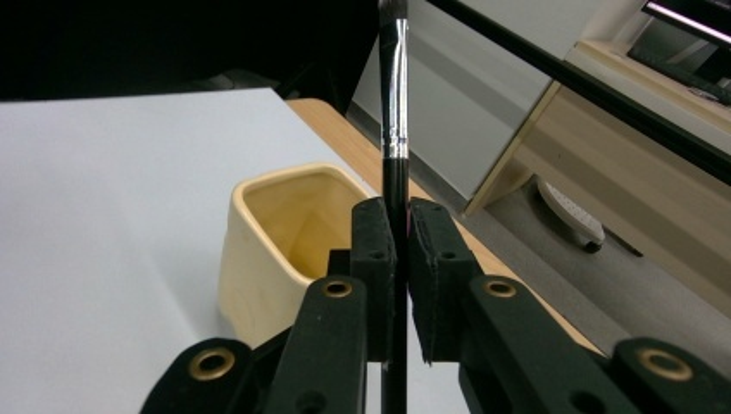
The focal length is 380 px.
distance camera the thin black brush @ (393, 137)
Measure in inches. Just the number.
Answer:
3.5
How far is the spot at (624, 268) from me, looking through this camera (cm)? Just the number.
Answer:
169.7
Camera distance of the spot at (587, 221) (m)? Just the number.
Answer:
1.658
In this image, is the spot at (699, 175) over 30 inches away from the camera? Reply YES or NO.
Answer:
YES
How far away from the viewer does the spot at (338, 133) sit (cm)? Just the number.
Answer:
53.1
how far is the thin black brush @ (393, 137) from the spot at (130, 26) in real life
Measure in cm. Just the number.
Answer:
130.0
